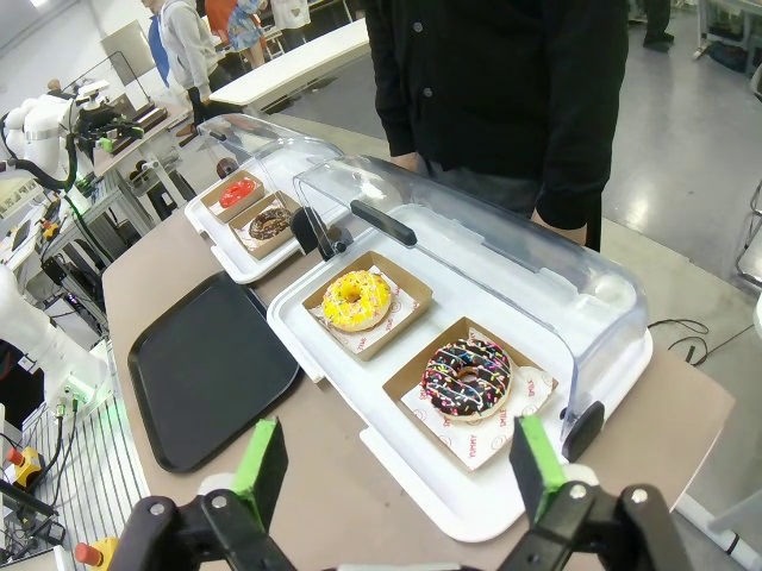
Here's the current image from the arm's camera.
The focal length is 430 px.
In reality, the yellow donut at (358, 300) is 3.4 in wide.
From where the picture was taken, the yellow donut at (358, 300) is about 22.2 in away.
